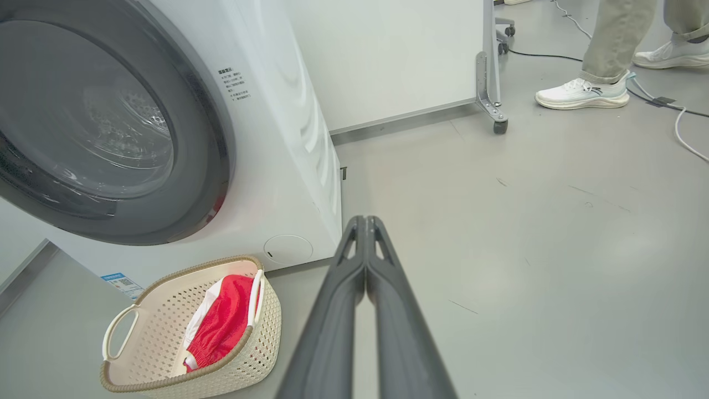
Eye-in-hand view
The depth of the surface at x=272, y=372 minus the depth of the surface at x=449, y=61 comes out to -16.2 inches.
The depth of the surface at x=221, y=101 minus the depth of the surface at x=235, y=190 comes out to -3.9 inches.
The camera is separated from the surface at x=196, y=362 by 17.4 inches.
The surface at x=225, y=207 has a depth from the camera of 20.4 inches.
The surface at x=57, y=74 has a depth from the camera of 15.0 inches.
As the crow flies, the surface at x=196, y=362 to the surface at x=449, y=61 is 40.9 inches.
